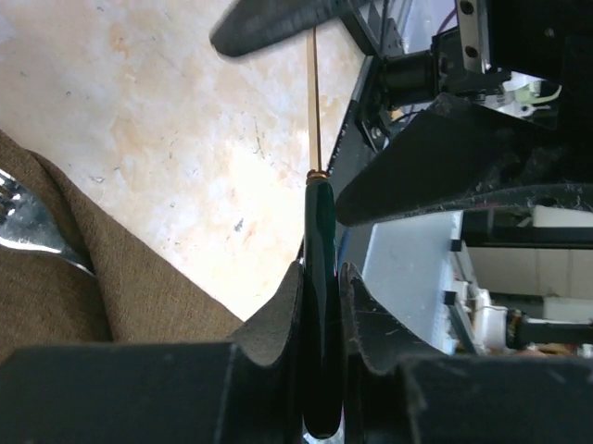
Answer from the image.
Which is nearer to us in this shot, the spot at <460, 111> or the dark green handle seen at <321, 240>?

the dark green handle seen at <321, 240>

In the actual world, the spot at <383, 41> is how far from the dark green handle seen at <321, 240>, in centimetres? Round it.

43 cm

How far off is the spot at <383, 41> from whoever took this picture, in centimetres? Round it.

48 cm

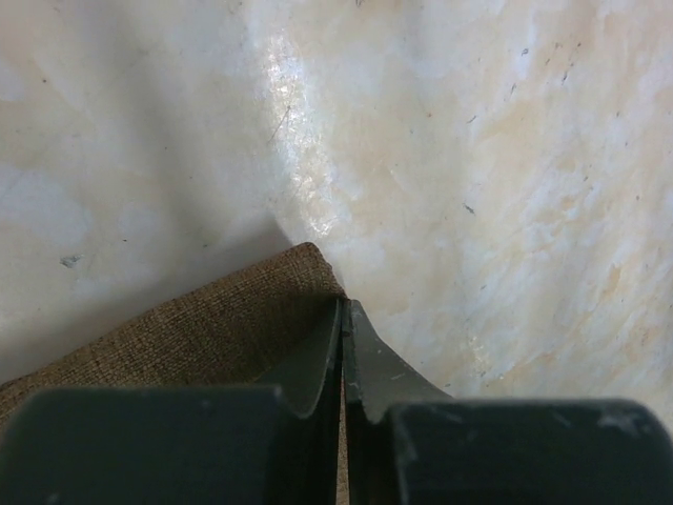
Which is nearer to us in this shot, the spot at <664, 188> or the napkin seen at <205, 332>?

the napkin seen at <205, 332>

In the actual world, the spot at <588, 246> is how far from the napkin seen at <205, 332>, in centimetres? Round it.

18 cm

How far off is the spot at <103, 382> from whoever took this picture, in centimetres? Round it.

12 cm

